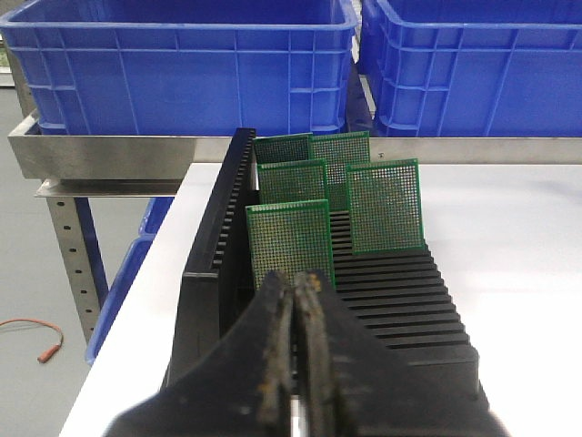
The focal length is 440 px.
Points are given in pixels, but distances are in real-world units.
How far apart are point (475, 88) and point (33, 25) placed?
0.53m

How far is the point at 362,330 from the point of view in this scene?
0.284 feet

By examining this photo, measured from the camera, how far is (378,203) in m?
0.37

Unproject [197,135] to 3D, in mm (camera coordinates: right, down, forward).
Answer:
(-128, -86, 607)

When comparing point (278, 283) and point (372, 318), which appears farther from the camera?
point (372, 318)

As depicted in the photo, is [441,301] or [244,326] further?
[441,301]

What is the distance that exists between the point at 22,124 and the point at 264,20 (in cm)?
43.1

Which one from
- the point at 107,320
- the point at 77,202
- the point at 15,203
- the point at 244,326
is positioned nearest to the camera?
the point at 244,326

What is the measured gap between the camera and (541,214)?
0.49 meters

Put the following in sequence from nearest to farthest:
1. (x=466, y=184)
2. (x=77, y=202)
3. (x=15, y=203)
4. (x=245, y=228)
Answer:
1. (x=245, y=228)
2. (x=466, y=184)
3. (x=77, y=202)
4. (x=15, y=203)

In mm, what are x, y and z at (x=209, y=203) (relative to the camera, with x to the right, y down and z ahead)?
(-60, 4, 324)

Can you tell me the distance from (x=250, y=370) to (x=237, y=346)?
0.44 inches

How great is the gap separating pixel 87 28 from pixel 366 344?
0.55 metres

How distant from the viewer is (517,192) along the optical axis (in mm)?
538

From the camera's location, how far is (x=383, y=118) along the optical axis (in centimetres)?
61.6

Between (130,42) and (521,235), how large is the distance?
48.2 centimetres

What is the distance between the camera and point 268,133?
607mm

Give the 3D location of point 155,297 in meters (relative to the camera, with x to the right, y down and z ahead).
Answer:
(-0.114, 0.082, 0.373)

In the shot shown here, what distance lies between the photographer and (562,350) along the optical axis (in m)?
0.32

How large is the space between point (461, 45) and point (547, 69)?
0.389 ft

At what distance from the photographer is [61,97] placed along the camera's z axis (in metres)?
0.57

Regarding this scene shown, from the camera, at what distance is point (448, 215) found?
0.49 m

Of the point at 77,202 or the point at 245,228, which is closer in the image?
the point at 245,228
